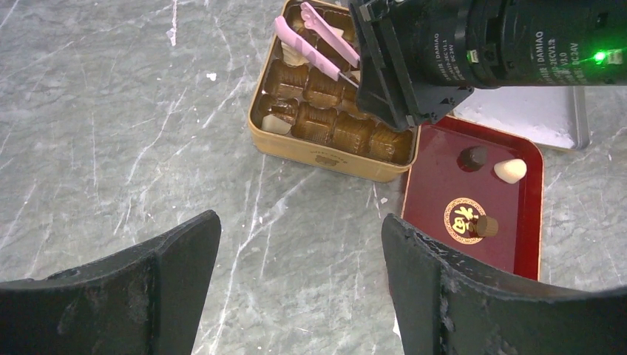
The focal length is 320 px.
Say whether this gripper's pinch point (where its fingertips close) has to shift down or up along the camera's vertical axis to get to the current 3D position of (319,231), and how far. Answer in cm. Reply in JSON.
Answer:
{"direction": "down", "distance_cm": 4.0}

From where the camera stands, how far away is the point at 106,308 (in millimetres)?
67

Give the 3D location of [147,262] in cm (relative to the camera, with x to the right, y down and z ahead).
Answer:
(-4.4, 2.2, 8.5)

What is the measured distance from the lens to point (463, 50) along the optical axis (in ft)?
0.56

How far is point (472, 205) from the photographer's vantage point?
1.269 ft

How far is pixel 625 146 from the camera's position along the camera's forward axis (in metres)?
0.44

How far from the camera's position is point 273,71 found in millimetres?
352

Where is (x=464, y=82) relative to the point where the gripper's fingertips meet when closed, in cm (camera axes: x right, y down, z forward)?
(9.6, -7.5, 3.8)

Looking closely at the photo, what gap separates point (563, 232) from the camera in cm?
39.3

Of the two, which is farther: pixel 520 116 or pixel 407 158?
pixel 520 116

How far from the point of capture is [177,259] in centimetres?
10.2

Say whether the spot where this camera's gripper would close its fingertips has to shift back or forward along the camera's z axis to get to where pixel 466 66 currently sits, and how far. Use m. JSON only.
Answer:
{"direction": "forward", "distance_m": 0.027}

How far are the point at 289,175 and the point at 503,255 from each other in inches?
10.61

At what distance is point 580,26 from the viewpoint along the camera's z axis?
125 millimetres

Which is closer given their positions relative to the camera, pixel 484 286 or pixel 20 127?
pixel 484 286

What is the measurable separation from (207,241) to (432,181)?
0.32 meters

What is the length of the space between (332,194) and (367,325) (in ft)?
0.48

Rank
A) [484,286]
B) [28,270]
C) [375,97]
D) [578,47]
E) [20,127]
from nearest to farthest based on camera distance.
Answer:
1. [484,286]
2. [578,47]
3. [375,97]
4. [28,270]
5. [20,127]

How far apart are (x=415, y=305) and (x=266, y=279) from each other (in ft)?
0.86

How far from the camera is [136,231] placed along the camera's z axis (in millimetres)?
338

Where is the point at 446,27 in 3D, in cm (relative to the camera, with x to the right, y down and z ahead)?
(7.4, -8.4, 17.6)

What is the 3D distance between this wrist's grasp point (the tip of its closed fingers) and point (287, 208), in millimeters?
215

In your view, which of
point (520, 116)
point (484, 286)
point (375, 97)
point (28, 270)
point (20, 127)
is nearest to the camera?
point (484, 286)

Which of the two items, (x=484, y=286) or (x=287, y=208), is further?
(x=287, y=208)

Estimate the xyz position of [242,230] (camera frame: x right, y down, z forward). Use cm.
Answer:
(-7.7, 5.6, 35.1)

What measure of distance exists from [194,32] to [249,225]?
26.1cm

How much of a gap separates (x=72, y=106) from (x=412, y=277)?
1.391ft
